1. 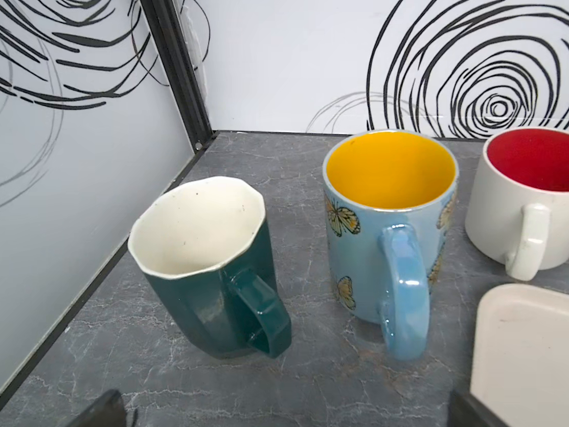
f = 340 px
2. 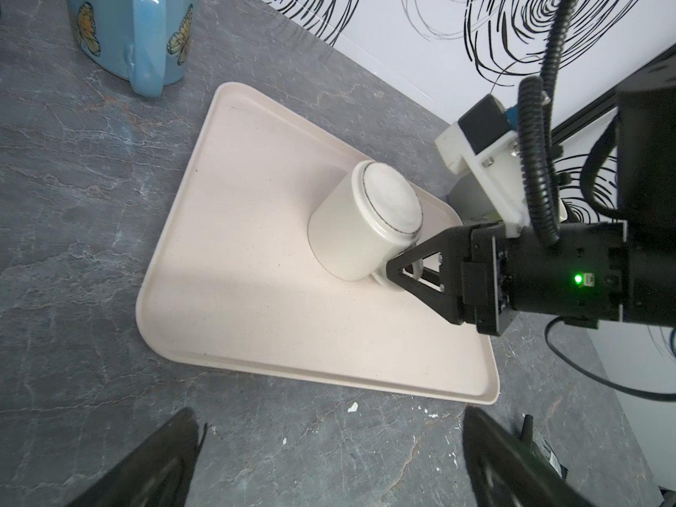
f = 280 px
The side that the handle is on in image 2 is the left.
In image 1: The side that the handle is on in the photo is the right.
